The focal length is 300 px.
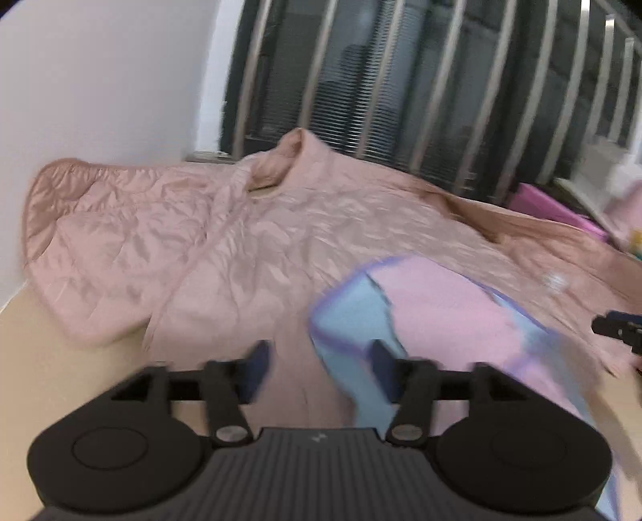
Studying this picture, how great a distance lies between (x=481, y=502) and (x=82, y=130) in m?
0.437

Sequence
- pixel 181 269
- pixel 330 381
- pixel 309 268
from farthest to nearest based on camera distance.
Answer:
pixel 309 268
pixel 181 269
pixel 330 381

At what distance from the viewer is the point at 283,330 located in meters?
0.227

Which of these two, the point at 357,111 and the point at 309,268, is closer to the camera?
the point at 309,268

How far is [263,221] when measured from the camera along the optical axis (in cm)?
37.2

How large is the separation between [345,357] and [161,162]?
529 mm

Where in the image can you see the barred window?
[401, 80]

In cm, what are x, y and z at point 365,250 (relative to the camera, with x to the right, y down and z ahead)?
(5.6, -2.8, 37.2)

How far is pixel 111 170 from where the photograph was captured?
32.2 centimetres

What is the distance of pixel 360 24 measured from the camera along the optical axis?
0.485 meters

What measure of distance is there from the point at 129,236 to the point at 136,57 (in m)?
0.285

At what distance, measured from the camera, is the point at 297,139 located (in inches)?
21.19

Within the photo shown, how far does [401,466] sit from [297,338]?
179 mm

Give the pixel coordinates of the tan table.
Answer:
(44, 361)

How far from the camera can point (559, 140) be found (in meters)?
0.573

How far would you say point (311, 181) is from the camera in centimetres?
53.2

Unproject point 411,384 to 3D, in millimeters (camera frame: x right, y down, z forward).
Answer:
(26, 33, 81)

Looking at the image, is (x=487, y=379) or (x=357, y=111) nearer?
(x=487, y=379)

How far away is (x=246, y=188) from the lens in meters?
0.383
